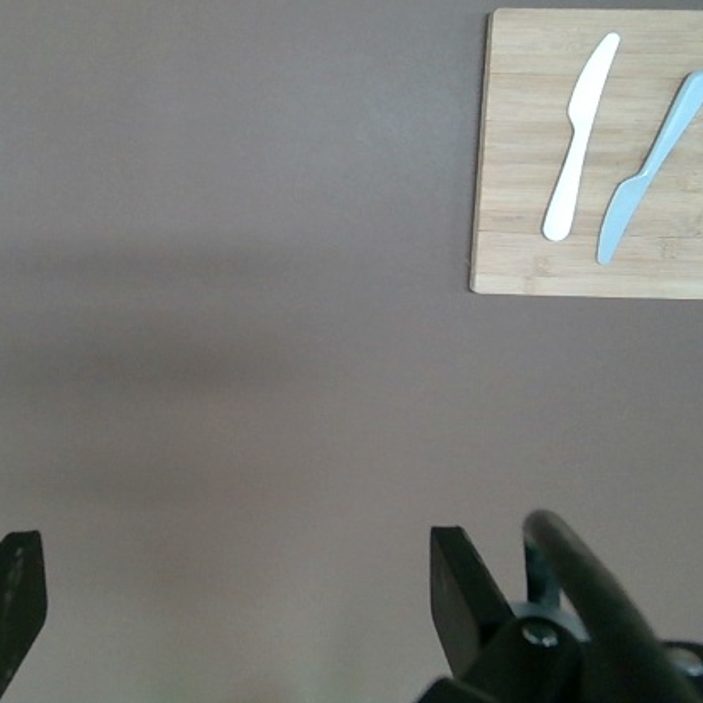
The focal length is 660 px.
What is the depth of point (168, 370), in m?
0.61
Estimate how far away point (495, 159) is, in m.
0.55
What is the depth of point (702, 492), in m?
0.61
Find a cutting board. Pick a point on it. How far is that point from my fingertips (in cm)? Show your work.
Where the fingertips would meet: pixel (236, 538), depth ≈ 16.4 cm
Cutting board: pixel (698, 242), depth ≈ 56.0 cm
Ahead = object depth - fingertip depth = 56.0 - 16.4 = 39.6 cm
Right of the fingertips ≈ 37.3 cm
Down from the fingertips ≈ -11.0 cm
Total distance = sqrt(ahead^2 + right^2 + down^2) = sqrt(39.6^2 + 37.3^2 + (-11.0)^2) = 55.5 cm
